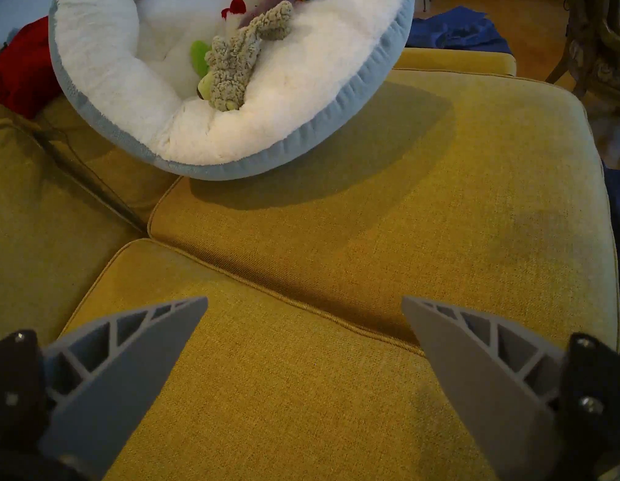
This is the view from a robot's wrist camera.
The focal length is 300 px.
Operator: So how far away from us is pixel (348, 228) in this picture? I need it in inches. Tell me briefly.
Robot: Looks like 14.7 in.
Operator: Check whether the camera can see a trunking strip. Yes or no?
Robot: no
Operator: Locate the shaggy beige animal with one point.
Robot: (242, 58)
